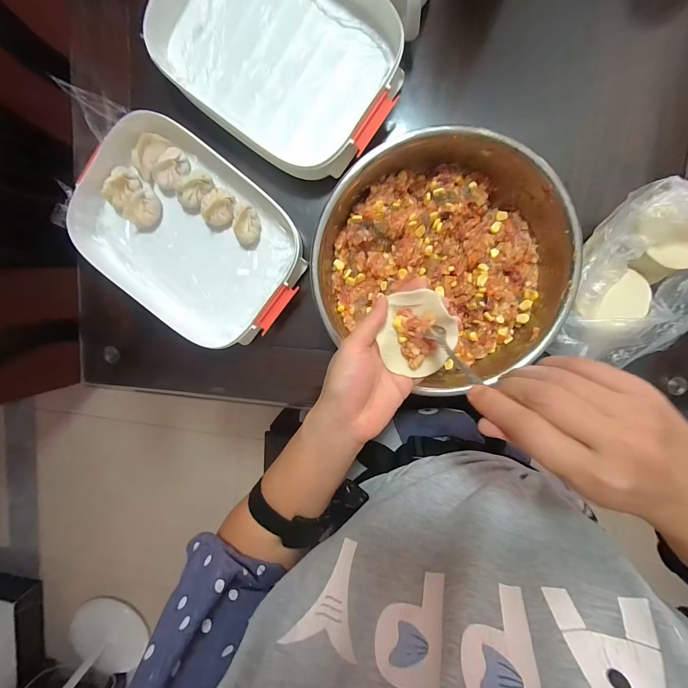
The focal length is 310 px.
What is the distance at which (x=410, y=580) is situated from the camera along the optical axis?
0.714 ft

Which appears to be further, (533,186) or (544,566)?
(533,186)

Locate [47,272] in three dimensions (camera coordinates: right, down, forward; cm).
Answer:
(-60.2, -14.5, 63.7)

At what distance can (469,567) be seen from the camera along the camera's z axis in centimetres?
21.2

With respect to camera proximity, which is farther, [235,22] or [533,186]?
[235,22]

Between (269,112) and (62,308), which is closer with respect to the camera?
(269,112)

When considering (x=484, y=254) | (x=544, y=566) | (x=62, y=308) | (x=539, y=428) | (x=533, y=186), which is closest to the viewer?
(x=539, y=428)

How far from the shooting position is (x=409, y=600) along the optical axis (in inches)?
8.05

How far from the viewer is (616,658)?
164 millimetres

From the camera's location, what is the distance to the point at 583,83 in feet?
1.269

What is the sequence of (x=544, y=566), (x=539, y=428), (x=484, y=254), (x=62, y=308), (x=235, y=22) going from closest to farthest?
(x=539, y=428) → (x=544, y=566) → (x=484, y=254) → (x=235, y=22) → (x=62, y=308)

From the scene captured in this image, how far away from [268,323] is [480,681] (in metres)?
0.377

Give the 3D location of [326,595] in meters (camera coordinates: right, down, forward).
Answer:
(-0.012, 0.165, 0.206)

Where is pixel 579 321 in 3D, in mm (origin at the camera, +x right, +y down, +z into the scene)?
(271, -26, 362)

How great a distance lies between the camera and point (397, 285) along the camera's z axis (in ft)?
1.241

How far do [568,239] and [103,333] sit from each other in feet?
2.081

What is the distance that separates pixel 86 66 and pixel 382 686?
76.1cm

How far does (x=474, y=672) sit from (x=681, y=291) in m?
0.441

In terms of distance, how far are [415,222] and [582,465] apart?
11.76 inches

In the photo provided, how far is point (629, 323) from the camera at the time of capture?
0.346m

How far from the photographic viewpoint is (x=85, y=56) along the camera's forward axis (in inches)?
17.73

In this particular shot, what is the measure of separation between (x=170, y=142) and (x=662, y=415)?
56.2 centimetres

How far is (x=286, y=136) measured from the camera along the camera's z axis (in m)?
0.413
